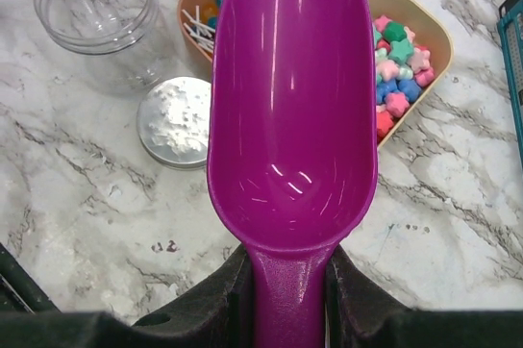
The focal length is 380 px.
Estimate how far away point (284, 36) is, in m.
0.149
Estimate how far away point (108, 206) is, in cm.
31.3
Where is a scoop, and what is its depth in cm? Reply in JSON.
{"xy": [291, 158], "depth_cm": 14.6}
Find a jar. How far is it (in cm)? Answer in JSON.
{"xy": [112, 25], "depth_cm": 34.7}
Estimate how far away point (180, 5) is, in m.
0.317
